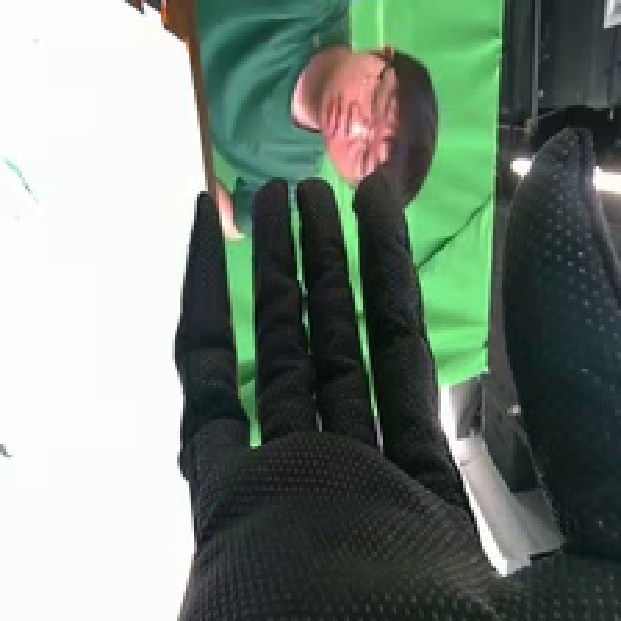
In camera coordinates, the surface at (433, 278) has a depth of 173 cm.
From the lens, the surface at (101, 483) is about 20 cm away.
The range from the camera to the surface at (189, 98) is 41 cm.
